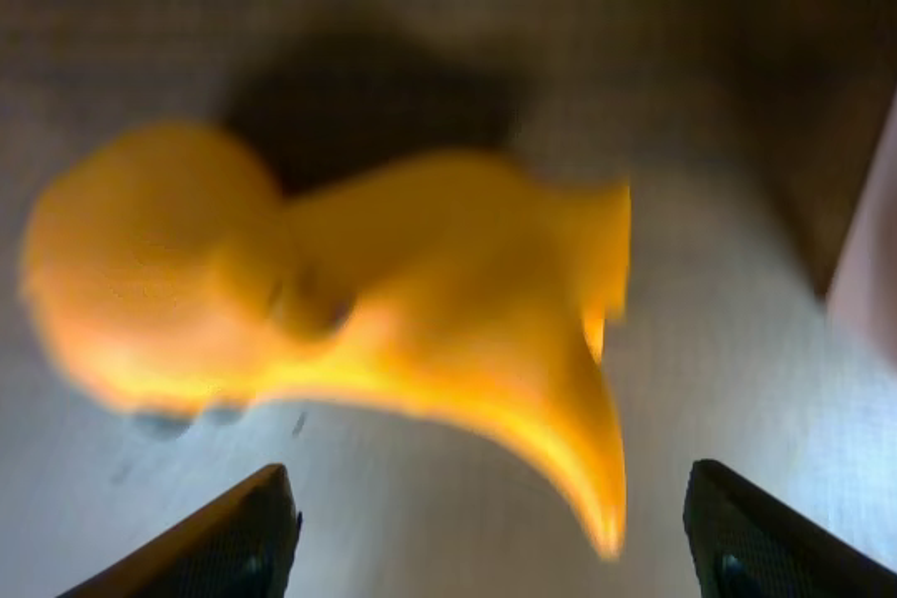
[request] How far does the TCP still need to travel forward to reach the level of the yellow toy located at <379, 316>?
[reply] About 2.0 cm.
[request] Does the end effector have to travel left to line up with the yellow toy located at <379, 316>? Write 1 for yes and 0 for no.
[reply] 1
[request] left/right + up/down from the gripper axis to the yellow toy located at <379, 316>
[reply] Left by 2.1 cm; up by 2.4 cm.
